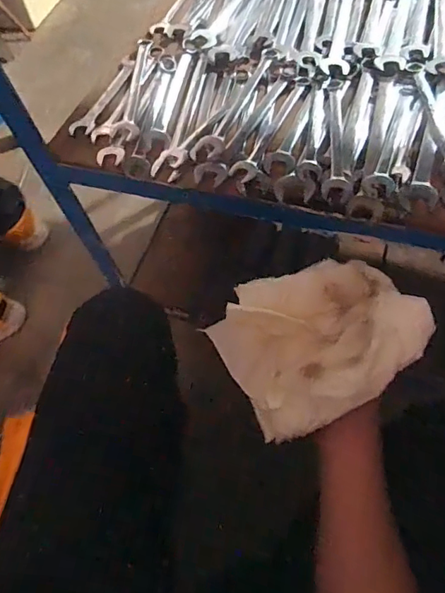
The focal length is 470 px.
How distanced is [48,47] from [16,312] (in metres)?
1.293

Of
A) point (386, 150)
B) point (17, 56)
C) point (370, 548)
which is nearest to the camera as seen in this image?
point (370, 548)

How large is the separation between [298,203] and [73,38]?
1.861 m

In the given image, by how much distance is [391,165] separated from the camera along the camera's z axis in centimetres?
57.7

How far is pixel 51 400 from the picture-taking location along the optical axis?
634 millimetres

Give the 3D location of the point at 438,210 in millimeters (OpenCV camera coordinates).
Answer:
(257, -102, 540)

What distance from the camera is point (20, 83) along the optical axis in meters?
1.851

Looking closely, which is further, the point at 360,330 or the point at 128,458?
the point at 128,458

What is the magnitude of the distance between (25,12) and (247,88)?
67.76 inches

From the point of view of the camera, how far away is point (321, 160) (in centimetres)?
60.5

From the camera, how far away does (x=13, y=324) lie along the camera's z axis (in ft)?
4.110

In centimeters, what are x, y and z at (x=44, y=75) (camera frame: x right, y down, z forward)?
(-73.9, -91.7, 187.9)

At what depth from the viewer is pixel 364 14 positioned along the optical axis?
73.4cm

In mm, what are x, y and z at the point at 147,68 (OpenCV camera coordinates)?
(-121, -366, 716)

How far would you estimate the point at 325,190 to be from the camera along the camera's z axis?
56.7 centimetres

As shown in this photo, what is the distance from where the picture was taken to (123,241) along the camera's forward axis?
4.613 ft

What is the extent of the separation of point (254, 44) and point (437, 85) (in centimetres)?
29.8

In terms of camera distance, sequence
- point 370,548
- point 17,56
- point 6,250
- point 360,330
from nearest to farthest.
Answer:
point 370,548
point 360,330
point 6,250
point 17,56

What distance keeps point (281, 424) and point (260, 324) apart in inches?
4.09

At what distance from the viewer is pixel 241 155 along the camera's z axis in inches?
24.81

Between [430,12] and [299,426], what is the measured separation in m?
0.690

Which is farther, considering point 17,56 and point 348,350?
point 17,56

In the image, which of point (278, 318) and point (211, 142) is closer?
point (278, 318)
